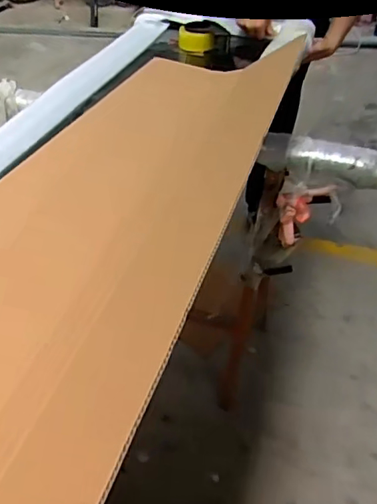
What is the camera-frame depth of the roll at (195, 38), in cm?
149.5
